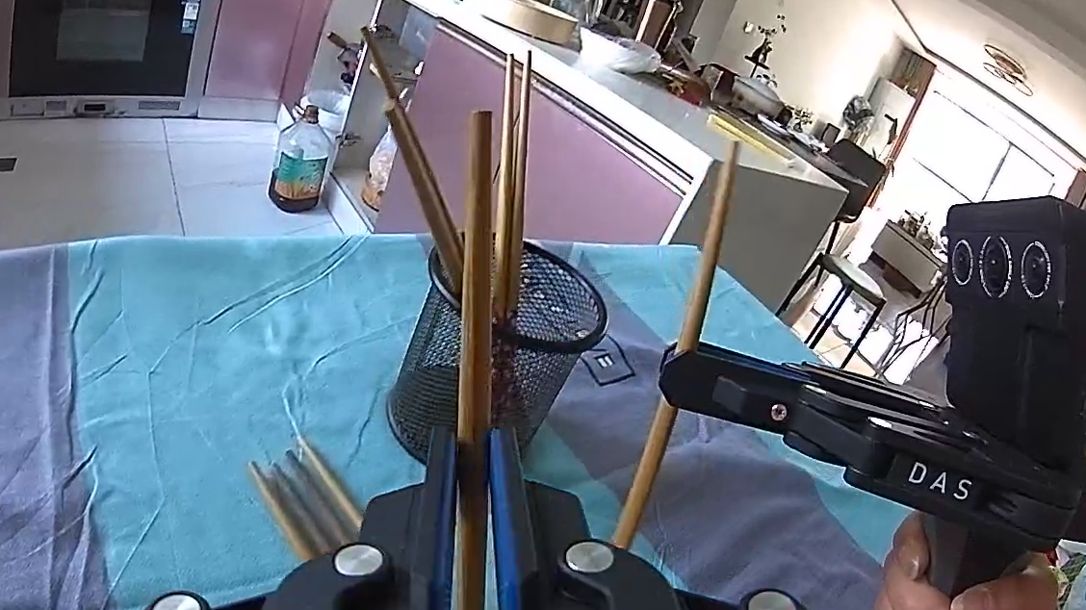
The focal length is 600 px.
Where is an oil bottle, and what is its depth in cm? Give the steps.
Pixel: (298, 164)
Edges: (292, 212), (314, 104)
Size in the image = √((314 - 292)² + (212 - 104)²) = 110 px
Actual size ≈ 34.7 cm
Depth = focal length · actual size / size in the image = 600 · 34.7 / 110 = 189.3 cm
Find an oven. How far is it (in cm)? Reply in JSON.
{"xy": [111, 19], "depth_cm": 173.1}
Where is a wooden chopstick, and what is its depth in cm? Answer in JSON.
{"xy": [477, 289], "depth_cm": 12.5}
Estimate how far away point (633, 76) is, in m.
1.178
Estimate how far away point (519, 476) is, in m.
0.101
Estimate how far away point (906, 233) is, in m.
3.789
